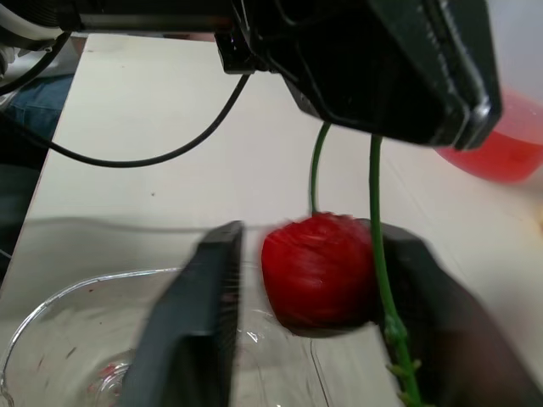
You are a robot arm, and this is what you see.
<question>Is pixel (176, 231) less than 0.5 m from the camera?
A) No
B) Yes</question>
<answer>B)</answer>
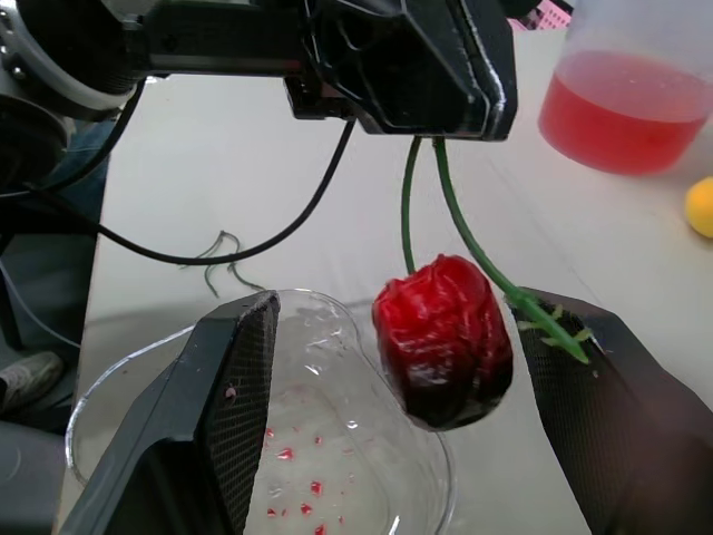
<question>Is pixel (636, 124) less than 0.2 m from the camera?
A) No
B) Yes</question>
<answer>A)</answer>
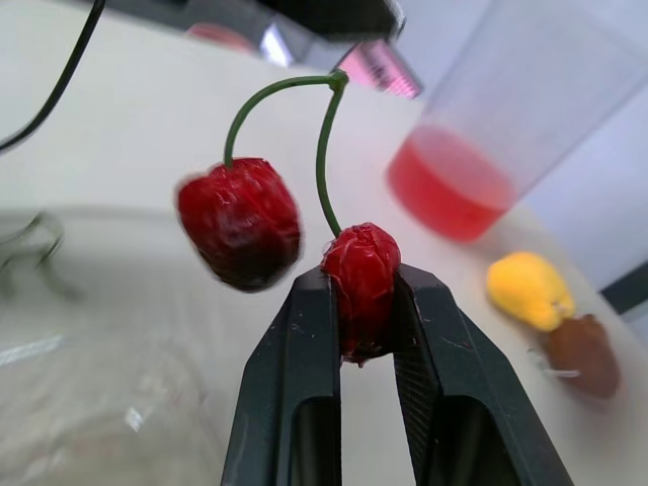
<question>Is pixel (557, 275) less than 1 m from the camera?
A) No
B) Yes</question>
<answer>B)</answer>
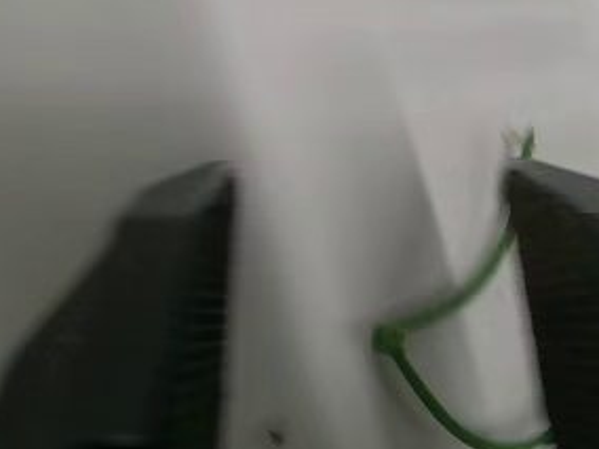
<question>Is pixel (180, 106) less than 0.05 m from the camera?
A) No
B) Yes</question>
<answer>A)</answer>
